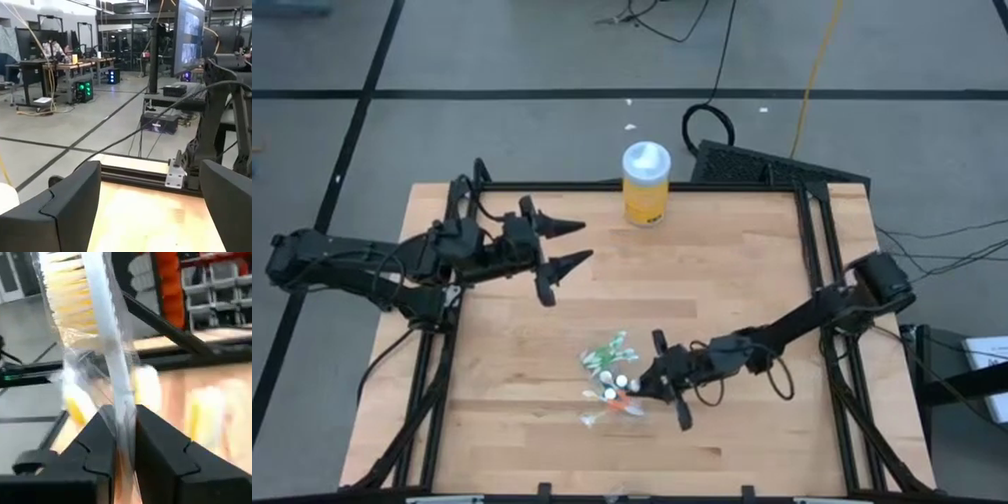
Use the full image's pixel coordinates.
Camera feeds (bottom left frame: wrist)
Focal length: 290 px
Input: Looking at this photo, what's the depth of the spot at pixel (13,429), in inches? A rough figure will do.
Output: 78 in
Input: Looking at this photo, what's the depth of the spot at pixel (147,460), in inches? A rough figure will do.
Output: 3 in
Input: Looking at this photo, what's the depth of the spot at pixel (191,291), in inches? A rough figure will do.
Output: 81 in
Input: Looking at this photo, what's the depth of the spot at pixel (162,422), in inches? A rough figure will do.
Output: 3 in
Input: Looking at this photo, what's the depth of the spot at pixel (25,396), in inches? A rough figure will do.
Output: 97 in
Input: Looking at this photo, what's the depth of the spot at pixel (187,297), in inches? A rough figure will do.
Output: 83 in
